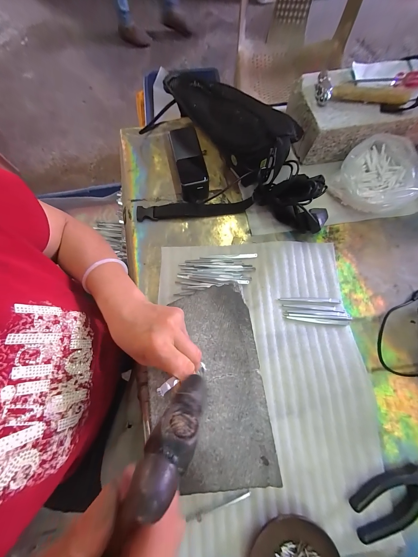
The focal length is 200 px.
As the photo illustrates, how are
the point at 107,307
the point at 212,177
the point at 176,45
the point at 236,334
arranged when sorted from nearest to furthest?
the point at 107,307
the point at 236,334
the point at 212,177
the point at 176,45

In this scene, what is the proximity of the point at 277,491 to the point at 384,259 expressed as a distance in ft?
1.348

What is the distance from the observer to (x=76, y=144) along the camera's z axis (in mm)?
1163

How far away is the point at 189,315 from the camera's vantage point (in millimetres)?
290

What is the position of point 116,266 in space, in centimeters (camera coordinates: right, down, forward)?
(-13.3, -1.7, 28.7)

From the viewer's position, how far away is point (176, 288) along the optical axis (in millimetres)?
358

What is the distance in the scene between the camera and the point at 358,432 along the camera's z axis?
299mm

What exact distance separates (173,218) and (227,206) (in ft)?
0.362

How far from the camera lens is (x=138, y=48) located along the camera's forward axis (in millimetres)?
1471

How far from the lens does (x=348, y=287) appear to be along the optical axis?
361mm

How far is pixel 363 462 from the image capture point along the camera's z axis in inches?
11.47

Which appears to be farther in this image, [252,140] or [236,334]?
[252,140]

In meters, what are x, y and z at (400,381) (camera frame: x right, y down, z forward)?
(0.302, 0.162, 0.322)

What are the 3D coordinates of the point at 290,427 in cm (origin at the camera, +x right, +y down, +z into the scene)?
(12.2, 22.3, 30.4)

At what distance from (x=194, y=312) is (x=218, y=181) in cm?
28.8

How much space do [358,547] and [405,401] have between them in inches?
7.91

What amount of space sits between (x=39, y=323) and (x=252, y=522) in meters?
0.365

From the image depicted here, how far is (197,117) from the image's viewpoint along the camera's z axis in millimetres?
345

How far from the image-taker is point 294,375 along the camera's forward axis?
0.318 metres

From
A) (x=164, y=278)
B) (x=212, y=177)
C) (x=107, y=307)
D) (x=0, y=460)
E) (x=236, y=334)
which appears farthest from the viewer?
(x=212, y=177)

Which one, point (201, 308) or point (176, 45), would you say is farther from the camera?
point (176, 45)

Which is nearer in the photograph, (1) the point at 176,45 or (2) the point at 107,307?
(2) the point at 107,307

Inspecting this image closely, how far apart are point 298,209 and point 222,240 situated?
14.4cm
